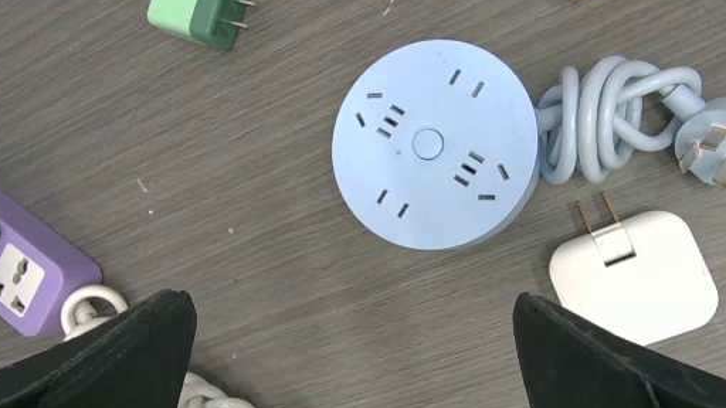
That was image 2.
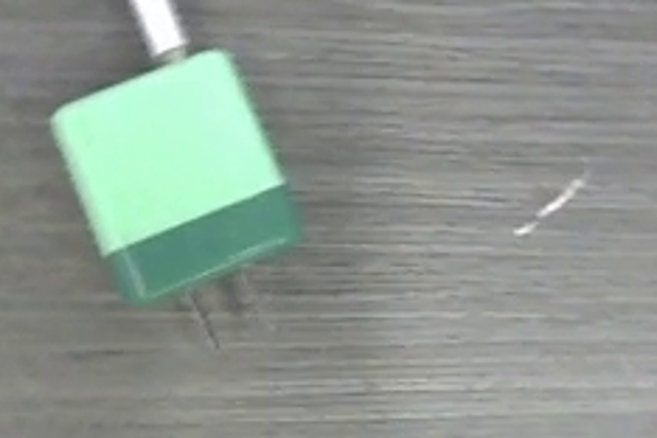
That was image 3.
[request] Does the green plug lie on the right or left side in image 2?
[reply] left
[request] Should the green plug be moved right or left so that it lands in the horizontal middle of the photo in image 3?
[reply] right
